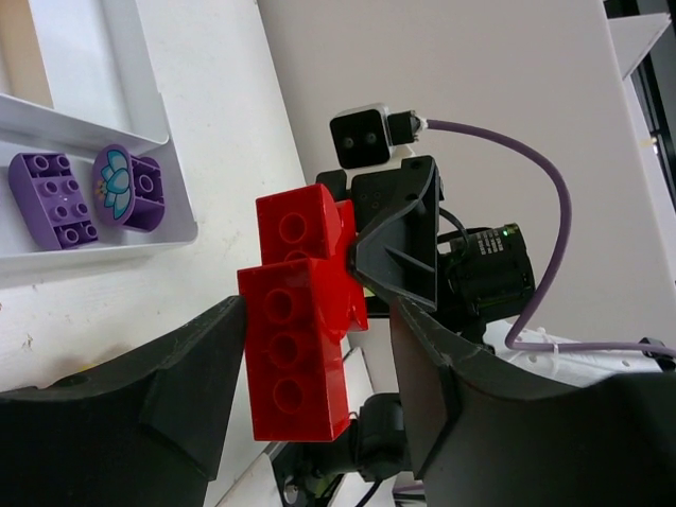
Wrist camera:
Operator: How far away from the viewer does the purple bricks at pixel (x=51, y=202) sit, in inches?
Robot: roughly 10.2 inches
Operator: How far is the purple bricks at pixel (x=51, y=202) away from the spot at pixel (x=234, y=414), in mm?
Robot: roughly 255 millimeters
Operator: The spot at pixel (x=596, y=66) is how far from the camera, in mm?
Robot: roughly 661 millimeters
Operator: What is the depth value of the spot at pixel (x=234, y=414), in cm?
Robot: roughly 40.9 centimeters
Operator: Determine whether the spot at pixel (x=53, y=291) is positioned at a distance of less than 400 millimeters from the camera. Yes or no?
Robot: yes
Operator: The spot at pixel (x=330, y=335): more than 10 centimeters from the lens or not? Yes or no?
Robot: yes
